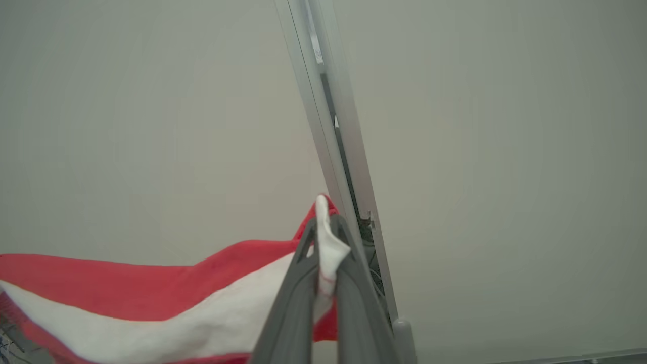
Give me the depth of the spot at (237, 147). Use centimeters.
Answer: Close to 36.6 cm.
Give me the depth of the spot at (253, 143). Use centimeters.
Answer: Close to 35.9 cm.
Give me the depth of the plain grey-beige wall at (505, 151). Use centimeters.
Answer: Close to 30.5 cm.
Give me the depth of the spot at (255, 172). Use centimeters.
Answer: Close to 37.6 cm.
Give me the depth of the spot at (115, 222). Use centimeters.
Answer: Close to 45.3 cm.
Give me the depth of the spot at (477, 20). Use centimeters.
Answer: Close to 26.0 cm.
